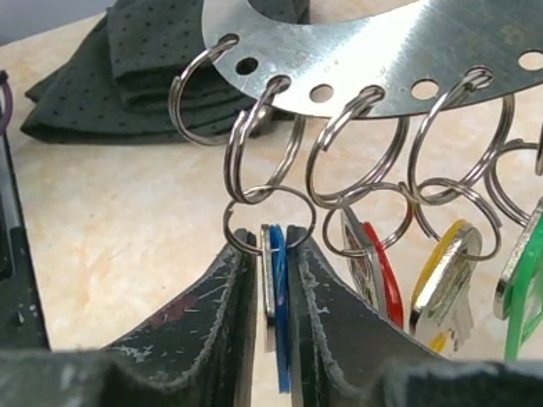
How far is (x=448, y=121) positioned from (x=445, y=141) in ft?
0.088

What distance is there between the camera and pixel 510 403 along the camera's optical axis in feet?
0.106

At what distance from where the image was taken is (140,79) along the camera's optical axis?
52.0 centimetres

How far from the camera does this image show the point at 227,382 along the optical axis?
0.086 meters

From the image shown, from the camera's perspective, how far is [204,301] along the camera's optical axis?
9.8 centimetres

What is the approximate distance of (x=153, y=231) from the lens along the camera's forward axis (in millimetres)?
444

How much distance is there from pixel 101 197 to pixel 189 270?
0.112 m

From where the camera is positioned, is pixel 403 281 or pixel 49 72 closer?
pixel 403 281

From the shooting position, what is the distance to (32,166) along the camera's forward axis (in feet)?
1.682

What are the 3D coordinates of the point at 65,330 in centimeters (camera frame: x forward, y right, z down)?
(39.6, -13.2, 8.1)

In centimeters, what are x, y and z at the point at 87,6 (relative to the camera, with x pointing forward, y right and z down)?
(73.4, -22.8, -24.6)

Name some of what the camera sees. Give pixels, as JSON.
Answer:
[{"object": "small blue-headed key", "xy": [279, 320]}]

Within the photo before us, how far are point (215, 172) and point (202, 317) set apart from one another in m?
0.391

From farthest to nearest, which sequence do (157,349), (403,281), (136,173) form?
(136,173) > (403,281) > (157,349)

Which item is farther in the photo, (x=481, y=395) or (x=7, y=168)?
(x=7, y=168)

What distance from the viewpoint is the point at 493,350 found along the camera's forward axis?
34.5 cm

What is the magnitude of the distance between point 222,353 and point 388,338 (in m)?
0.023

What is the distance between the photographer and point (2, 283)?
1.397 ft
